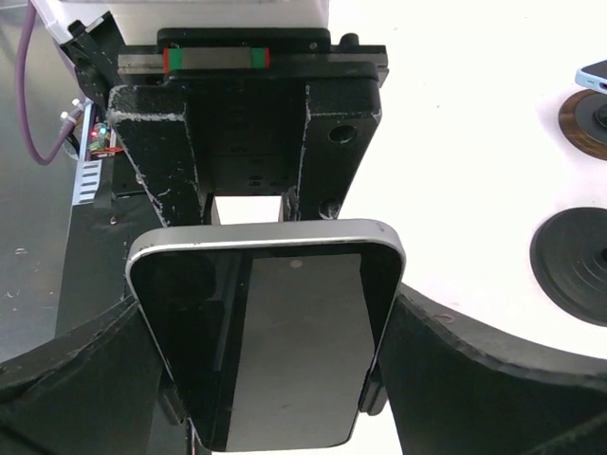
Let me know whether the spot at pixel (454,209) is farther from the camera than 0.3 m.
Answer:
yes
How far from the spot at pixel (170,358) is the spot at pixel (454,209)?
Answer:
0.361 m
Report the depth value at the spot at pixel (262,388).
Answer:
0.138 m
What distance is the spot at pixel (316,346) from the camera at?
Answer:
0.125 m
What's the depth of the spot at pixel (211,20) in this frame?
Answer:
0.117 m
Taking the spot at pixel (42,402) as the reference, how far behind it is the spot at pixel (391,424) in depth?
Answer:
0.274 m
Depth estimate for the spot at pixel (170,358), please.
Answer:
0.123 m
